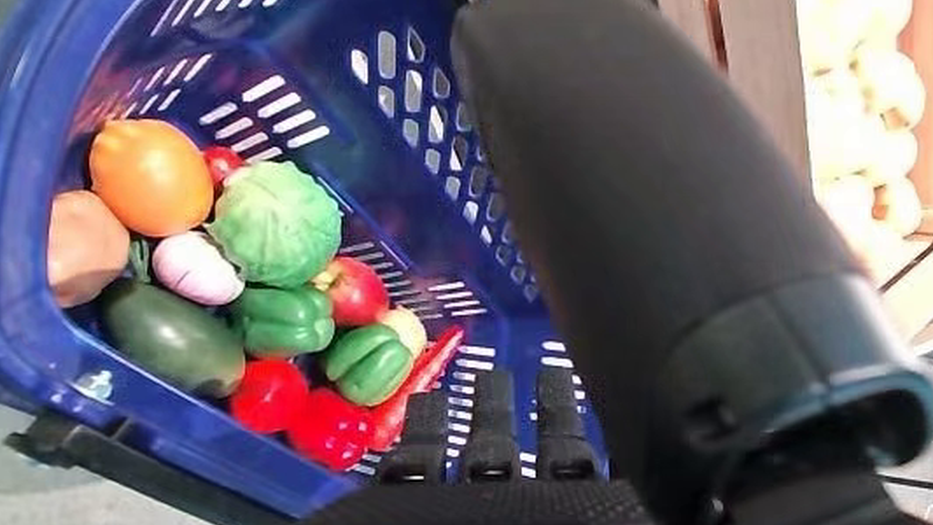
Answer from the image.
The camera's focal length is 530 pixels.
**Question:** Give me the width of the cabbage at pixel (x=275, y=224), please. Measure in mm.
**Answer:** Just about 93 millimetres.

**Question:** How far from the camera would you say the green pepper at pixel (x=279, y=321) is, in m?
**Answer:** It's roughly 0.457 metres from the lens.

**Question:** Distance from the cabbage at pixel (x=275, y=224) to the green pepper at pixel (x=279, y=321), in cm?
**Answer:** It's about 8.8 centimetres.

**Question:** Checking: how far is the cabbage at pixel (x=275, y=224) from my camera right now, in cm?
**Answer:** The camera is 41.2 centimetres from the cabbage at pixel (x=275, y=224).

